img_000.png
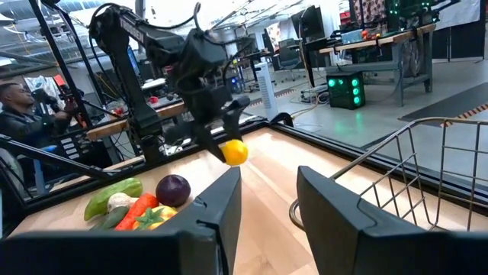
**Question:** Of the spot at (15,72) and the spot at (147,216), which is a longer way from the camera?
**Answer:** spot at (15,72)

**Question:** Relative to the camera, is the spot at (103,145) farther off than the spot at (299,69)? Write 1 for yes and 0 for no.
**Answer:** 0

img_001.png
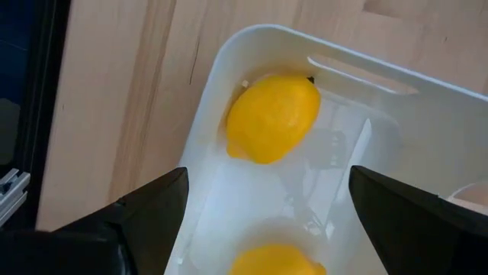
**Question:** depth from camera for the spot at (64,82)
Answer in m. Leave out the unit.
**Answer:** 0.2

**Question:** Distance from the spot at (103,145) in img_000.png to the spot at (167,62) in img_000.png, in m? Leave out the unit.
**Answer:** 1.9

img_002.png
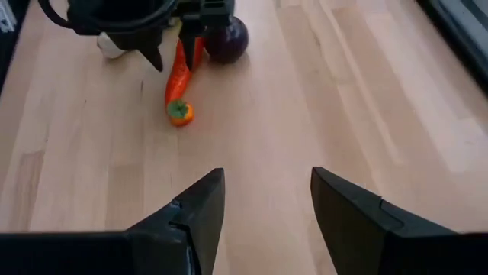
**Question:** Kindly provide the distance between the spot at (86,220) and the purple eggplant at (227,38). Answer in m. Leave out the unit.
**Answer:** 0.3

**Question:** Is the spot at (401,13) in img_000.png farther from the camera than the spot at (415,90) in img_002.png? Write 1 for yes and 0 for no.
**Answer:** 1

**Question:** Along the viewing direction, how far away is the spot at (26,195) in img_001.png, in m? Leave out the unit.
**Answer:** 0.2

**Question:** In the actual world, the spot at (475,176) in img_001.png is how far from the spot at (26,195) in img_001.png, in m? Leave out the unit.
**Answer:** 0.3

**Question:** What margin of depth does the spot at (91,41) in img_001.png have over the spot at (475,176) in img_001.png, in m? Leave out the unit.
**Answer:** 0.1

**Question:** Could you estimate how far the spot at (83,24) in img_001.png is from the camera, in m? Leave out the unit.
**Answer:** 0.2

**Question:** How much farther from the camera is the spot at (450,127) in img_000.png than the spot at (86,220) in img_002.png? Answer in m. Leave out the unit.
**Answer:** 2.2

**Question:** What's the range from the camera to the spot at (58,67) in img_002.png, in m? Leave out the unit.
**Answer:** 0.4

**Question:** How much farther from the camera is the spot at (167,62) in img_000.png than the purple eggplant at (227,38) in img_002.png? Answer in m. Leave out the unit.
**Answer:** 0.1

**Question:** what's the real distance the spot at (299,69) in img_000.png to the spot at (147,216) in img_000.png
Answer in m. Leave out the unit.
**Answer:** 5.3

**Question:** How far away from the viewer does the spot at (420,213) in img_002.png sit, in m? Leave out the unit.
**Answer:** 0.3

